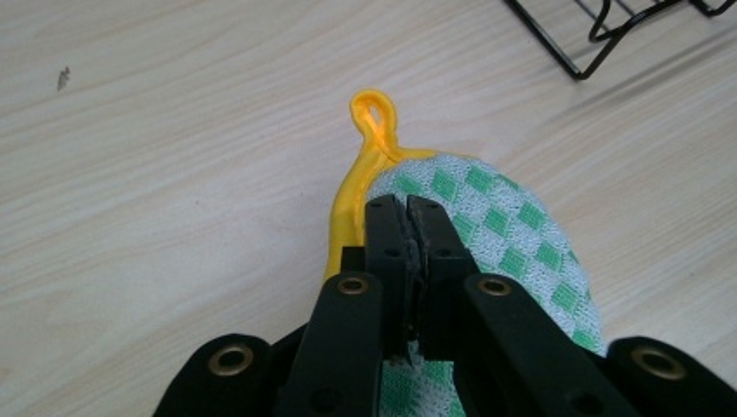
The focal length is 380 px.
1. From the camera's point of view, which is nearer: the spot at pixel [178, 127] or the pot holder at [487, 228]?
the pot holder at [487, 228]
2. I want to know how far the spot at pixel [32, 68] is from the camera. (Unit: cm)
21.6cm
3. Does the gap between the lens and the spot at pixel [193, 169] exceed 8.3cm?
yes
4. which one is more distant the spot at pixel [727, 195] or the spot at pixel [53, 337]
the spot at pixel [727, 195]
5. The spot at pixel [677, 252] or the spot at pixel [358, 263], farther from camera?
the spot at pixel [677, 252]
6. If I drew a straight line from the pot holder at [487, 228] to the spot at pixel [727, 195], how long would it be? (Unit: cm)
15.3cm
